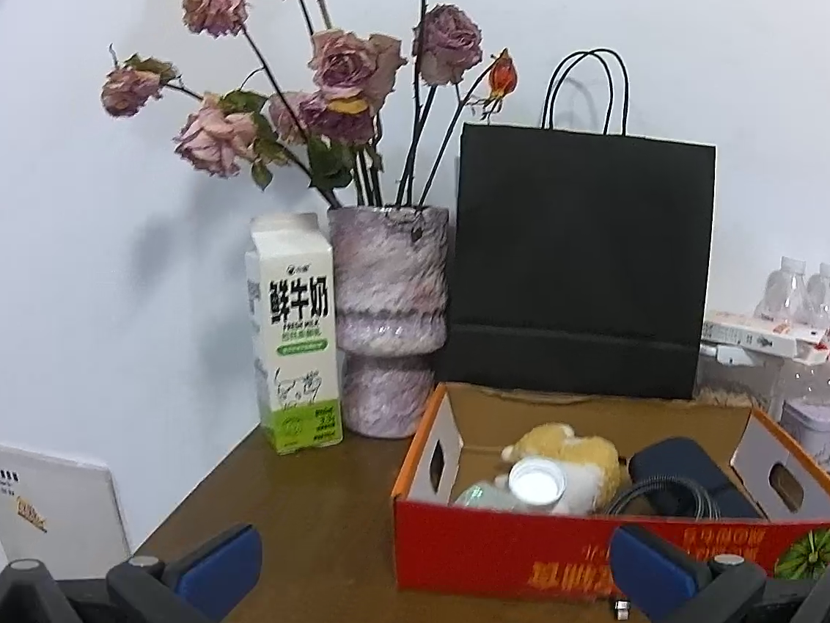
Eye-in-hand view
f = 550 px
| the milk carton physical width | 8.1 cm |
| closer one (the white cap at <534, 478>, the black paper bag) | The white cap |
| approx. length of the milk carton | 23.5 cm |
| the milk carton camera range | 48.8 cm |
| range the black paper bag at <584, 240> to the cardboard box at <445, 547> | 32.4 cm |
